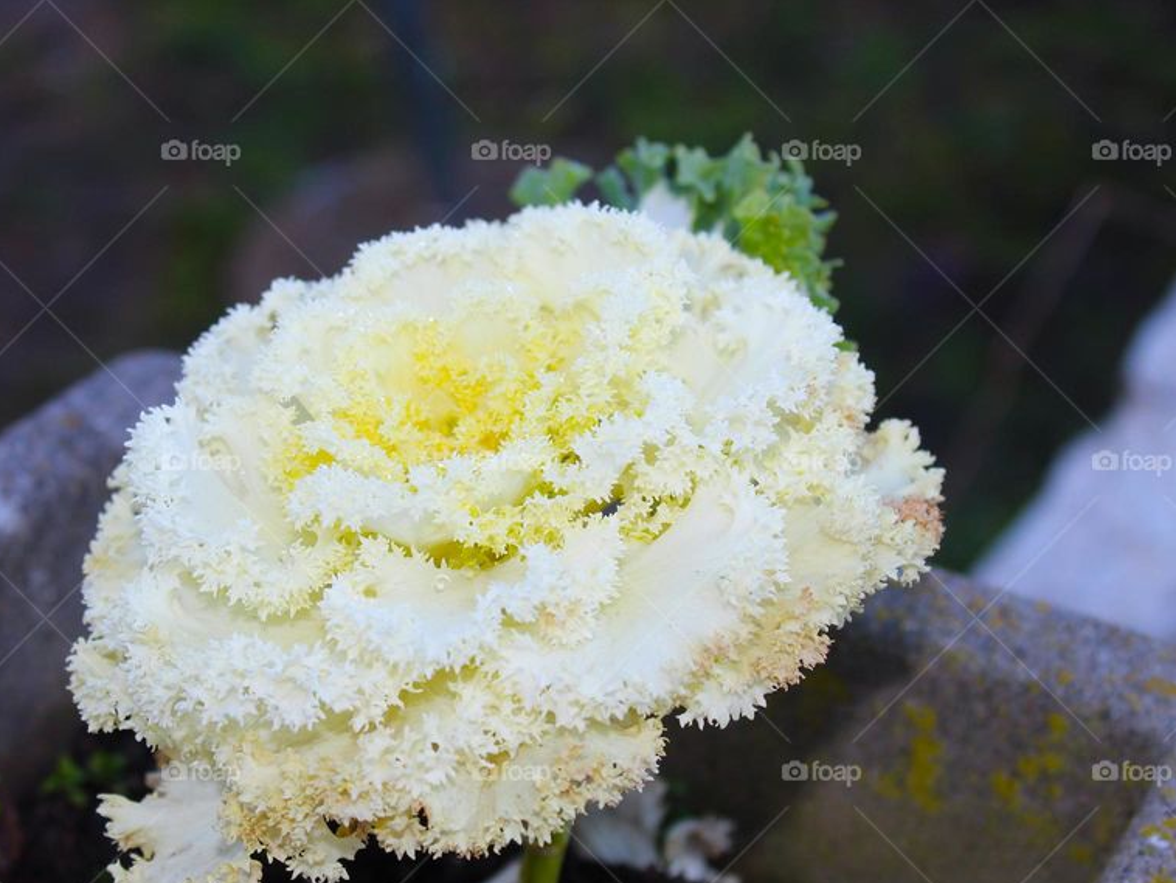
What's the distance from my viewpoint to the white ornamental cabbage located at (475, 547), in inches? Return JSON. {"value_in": 16.7}
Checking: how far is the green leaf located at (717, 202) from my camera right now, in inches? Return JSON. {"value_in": 20.1}
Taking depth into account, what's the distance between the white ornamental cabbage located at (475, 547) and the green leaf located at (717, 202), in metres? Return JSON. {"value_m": 0.130}
